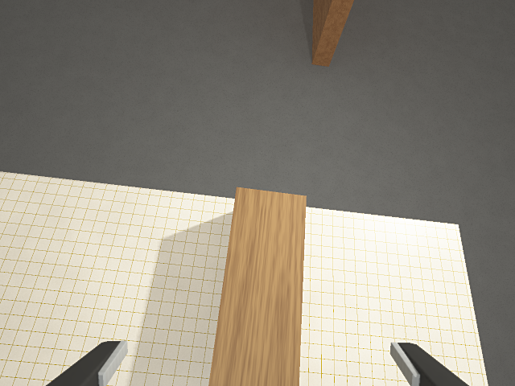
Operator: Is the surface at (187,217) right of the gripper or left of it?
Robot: left
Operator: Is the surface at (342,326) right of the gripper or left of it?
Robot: right
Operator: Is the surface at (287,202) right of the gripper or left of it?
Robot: right
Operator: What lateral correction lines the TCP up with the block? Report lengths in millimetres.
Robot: 2 millimetres to the right
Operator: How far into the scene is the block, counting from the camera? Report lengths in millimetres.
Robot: 188 millimetres
